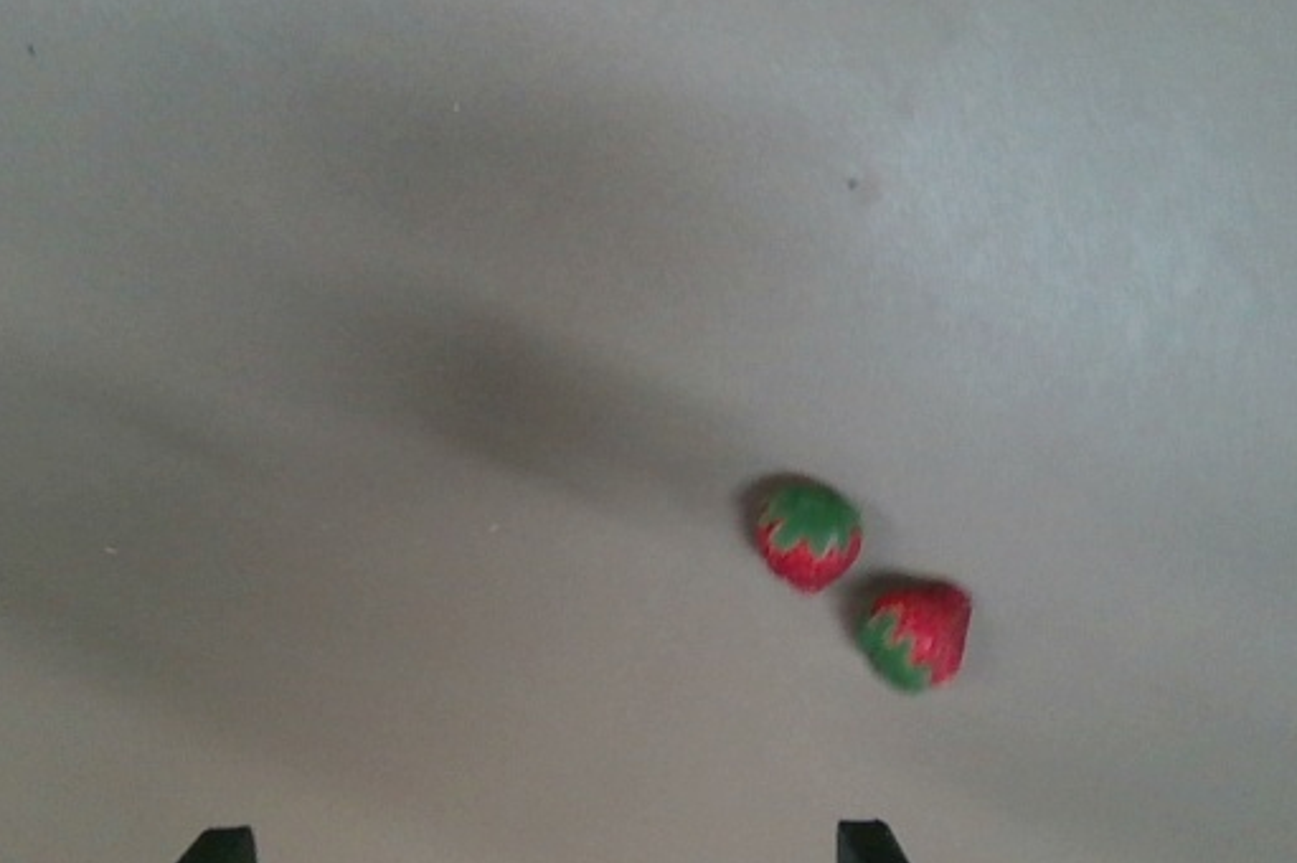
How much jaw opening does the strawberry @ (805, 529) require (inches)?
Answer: Close to 1.2 inches.
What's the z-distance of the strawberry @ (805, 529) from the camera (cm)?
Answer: About 29.0 centimeters.
